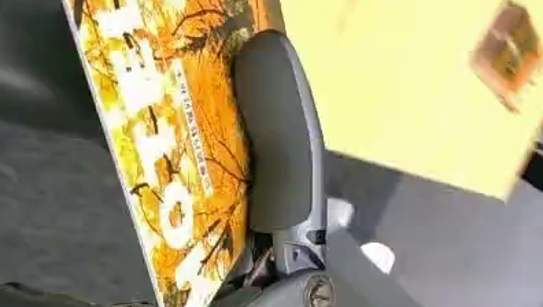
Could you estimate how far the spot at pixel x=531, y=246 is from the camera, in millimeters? 2657 millimeters.
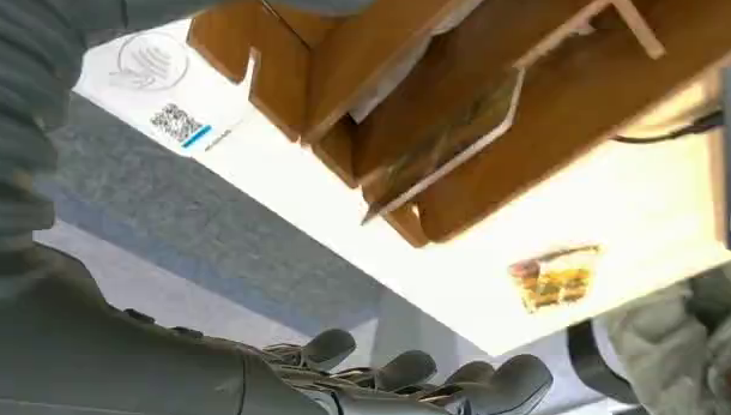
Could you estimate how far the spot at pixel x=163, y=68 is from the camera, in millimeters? 250 millimeters.
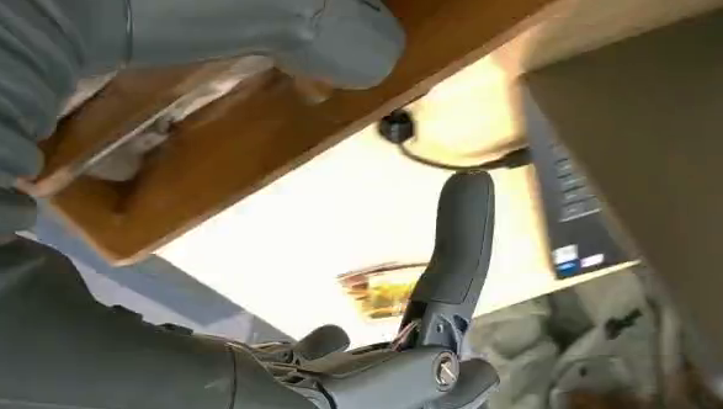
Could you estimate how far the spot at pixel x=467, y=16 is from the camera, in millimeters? 141 millimeters.
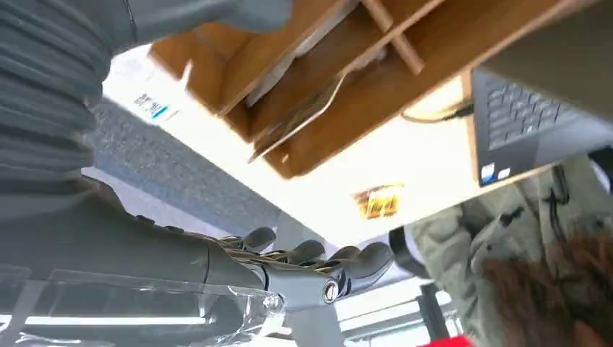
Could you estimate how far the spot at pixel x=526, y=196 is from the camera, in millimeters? 738 millimeters.
